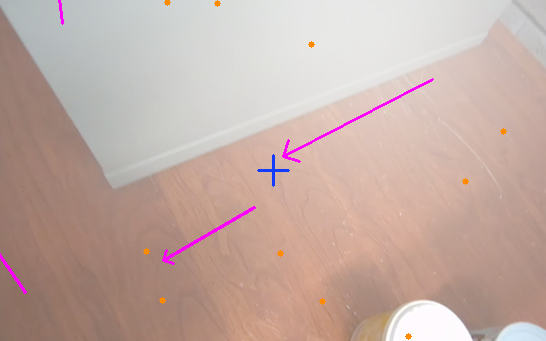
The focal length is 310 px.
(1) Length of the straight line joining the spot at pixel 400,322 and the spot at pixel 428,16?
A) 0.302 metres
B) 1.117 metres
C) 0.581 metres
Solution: A)
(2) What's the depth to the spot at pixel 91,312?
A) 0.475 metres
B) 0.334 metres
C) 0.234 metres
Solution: C)
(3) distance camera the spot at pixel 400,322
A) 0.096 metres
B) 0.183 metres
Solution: B)
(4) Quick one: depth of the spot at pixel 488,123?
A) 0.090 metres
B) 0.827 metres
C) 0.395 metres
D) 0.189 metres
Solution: C)
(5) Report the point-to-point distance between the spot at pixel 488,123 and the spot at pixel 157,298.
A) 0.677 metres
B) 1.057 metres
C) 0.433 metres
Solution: C)
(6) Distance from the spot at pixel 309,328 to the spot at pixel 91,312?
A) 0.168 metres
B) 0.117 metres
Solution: A)
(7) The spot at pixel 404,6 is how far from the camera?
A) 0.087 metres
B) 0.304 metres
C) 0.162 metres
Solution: B)
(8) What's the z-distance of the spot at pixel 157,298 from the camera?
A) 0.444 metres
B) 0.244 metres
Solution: B)
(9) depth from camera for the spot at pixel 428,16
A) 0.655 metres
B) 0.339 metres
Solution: B)
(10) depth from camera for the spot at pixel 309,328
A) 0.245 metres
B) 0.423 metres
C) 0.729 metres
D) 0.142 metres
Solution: A)
